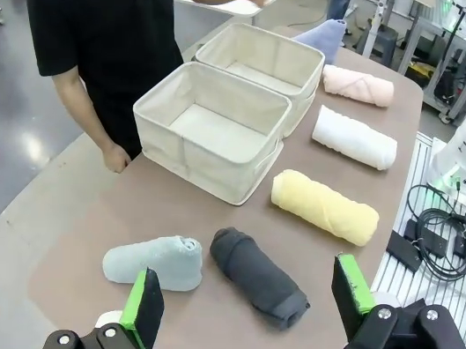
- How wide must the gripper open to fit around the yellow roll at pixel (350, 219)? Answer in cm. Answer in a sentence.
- The yellow roll at pixel (350, 219) is approximately 7.6cm in width.
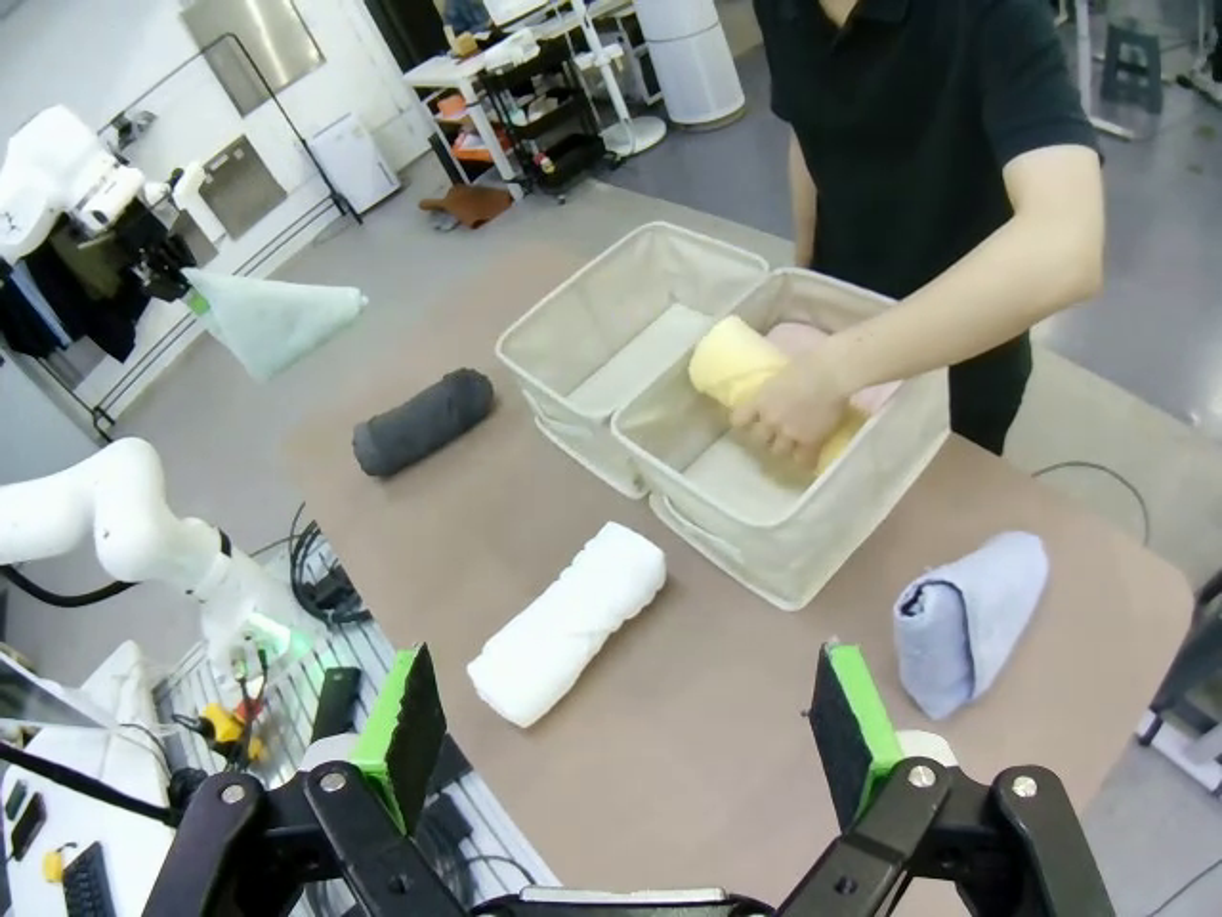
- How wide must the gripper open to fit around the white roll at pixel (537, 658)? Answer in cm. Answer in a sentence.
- The white roll at pixel (537, 658) is approximately 7.5cm in width.
